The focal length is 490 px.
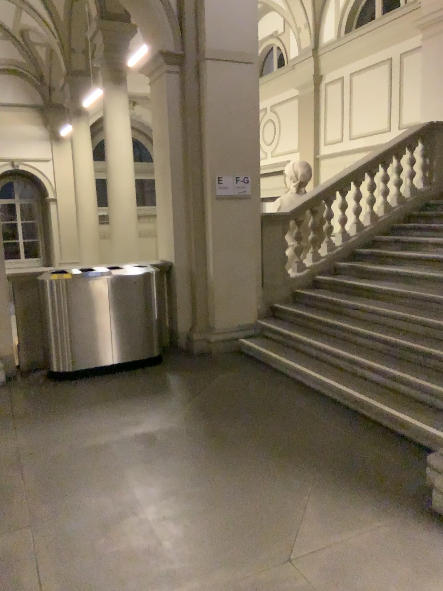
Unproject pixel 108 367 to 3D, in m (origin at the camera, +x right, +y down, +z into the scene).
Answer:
(-1.11, 0.78, 4.91)

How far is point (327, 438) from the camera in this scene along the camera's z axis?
3324 millimetres

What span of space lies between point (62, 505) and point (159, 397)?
159 cm

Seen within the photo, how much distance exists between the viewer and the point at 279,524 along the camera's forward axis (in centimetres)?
243

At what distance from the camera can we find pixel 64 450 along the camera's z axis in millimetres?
3260

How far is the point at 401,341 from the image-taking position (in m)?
4.19

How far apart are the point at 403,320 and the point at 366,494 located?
222 centimetres

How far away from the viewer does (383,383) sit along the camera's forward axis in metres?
3.86

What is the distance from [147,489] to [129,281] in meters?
2.47

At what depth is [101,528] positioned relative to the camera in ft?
8.00

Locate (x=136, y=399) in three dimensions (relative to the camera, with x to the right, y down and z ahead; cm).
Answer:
(-71, 93, 414)

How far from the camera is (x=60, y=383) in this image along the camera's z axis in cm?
459

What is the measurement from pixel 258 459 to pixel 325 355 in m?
1.78

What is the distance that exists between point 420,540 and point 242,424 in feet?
4.98

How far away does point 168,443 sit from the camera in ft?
10.9

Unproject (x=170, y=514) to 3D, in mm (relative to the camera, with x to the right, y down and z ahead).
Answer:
(-256, 1158, 2533)

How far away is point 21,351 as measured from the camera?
5.00 m

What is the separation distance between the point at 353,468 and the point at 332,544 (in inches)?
28.3
